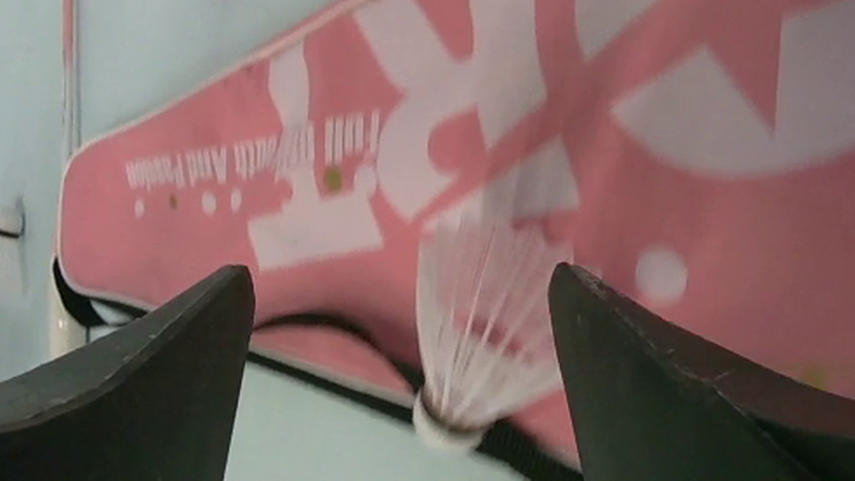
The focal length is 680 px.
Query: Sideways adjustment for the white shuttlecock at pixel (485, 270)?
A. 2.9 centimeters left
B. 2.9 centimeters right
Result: B. 2.9 centimeters right
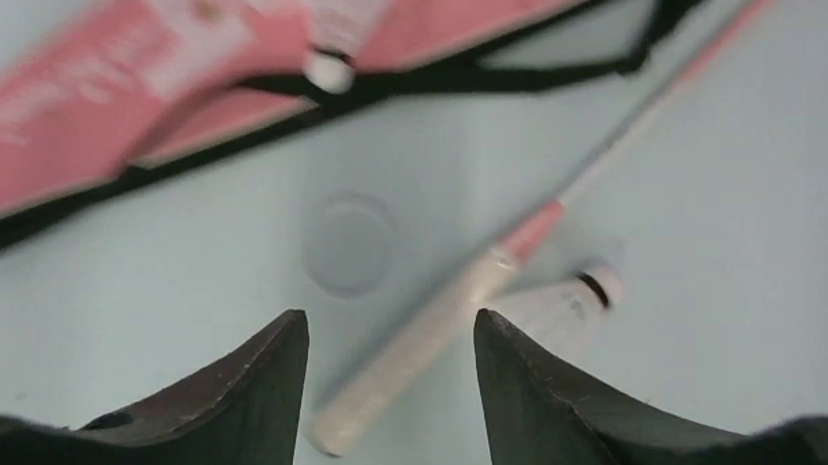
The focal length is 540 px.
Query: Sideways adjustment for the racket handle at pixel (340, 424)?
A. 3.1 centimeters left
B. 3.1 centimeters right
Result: A. 3.1 centimeters left
